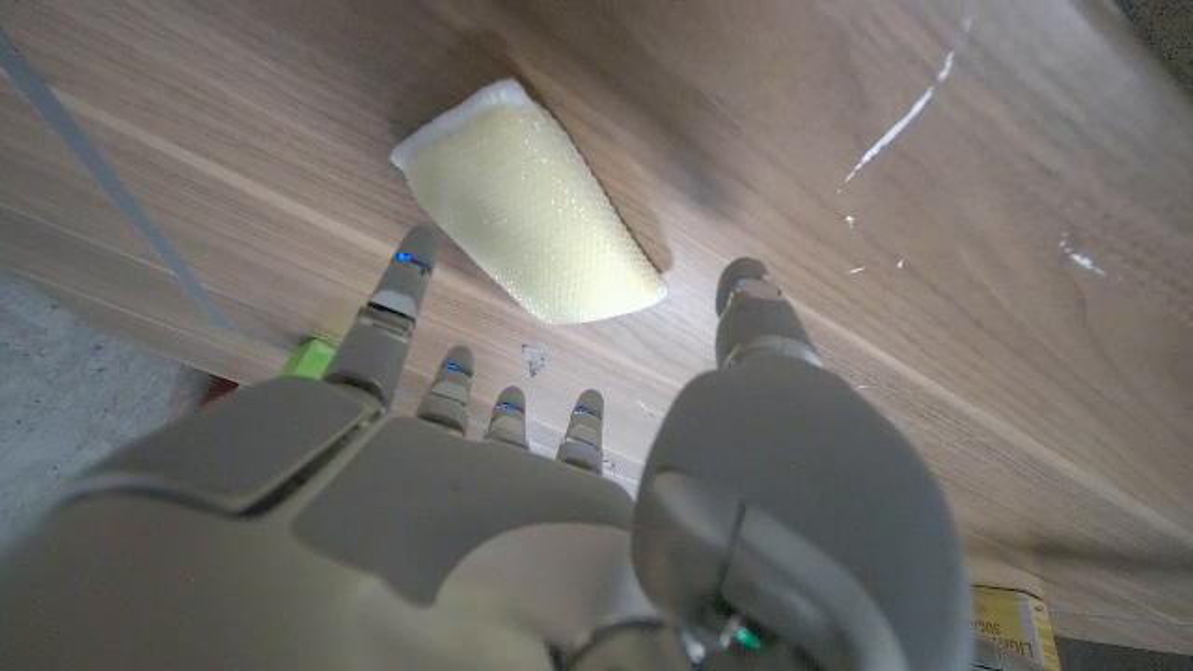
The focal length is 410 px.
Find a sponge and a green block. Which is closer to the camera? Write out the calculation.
Sponge: at (532, 205), depth ≈ 15.3 cm
Green block: at (310, 355), depth ≈ 36.7 cm
Compare the depths: 15.3 < 36.7
Closer: sponge
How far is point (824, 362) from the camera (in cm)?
21.8
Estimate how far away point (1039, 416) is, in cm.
21.2
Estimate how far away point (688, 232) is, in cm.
16.8
